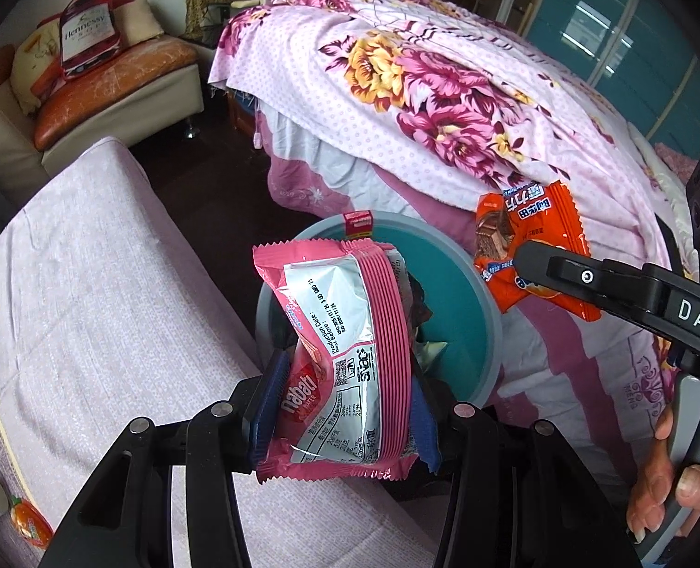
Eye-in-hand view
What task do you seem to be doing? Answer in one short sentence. I seem to be putting snack wrappers into a bin.
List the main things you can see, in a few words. Pink wrapper, orange wrapper, teal bin, bed, sofa, another gripper
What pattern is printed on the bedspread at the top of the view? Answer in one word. Floral
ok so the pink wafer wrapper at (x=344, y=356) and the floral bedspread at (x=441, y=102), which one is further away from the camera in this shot The floral bedspread
